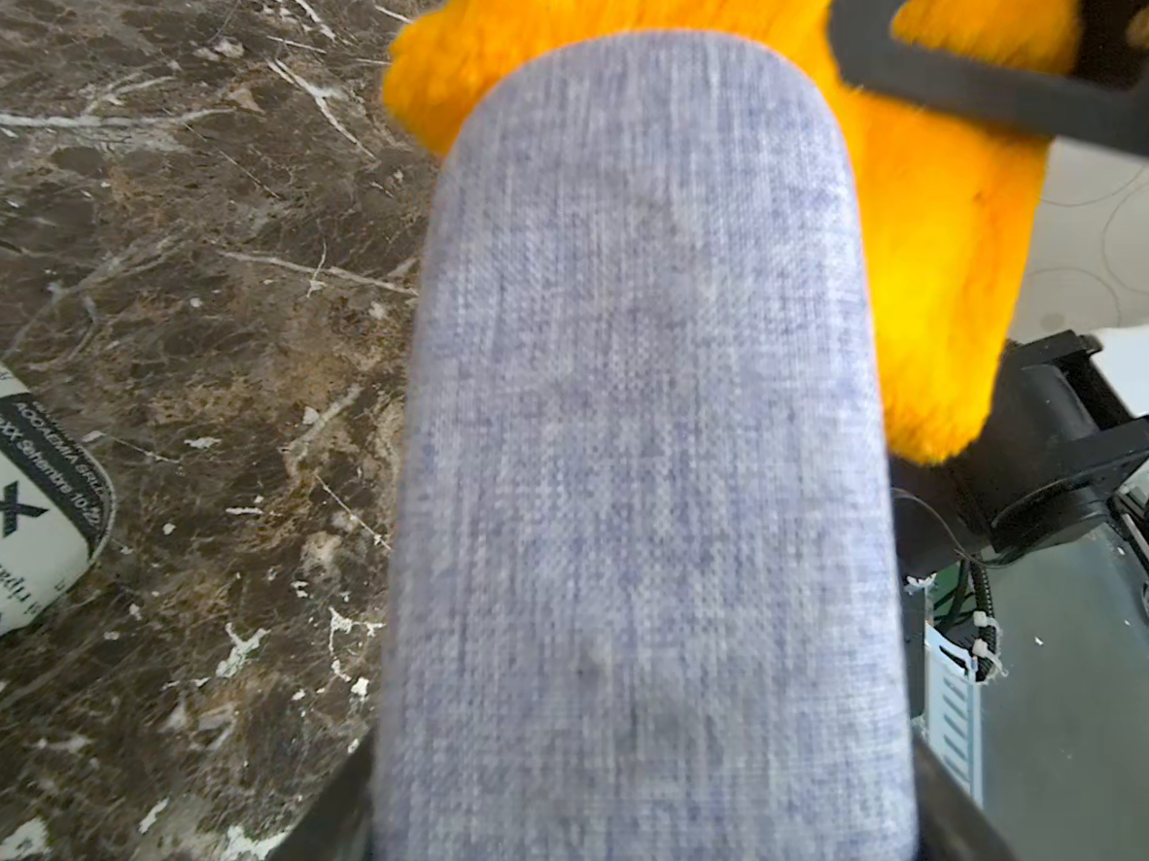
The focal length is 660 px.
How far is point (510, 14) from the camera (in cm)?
11.2
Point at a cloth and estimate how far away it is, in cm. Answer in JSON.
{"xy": [642, 780], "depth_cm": 6.6}
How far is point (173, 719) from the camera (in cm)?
17.7
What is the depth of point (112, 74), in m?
0.281
